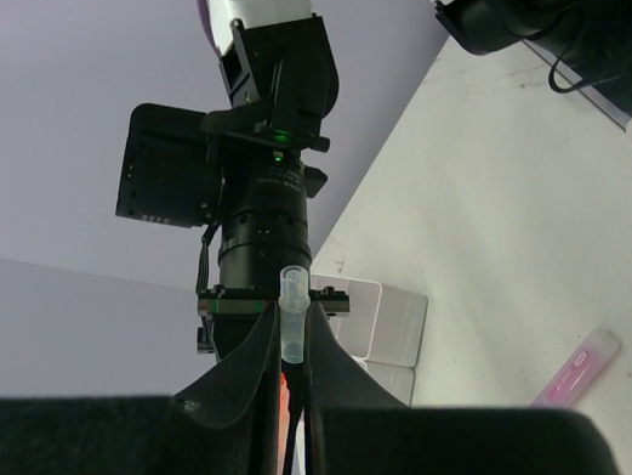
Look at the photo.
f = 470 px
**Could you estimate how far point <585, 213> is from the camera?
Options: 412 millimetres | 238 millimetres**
412 millimetres

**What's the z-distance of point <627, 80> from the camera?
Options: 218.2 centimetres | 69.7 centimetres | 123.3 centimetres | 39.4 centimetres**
39.4 centimetres

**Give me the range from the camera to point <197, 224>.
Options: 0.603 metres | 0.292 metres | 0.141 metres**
0.292 metres

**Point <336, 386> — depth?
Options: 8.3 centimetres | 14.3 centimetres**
8.3 centimetres

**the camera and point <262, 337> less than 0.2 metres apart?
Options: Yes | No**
Yes

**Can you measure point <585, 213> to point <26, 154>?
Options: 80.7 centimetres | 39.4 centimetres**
80.7 centimetres

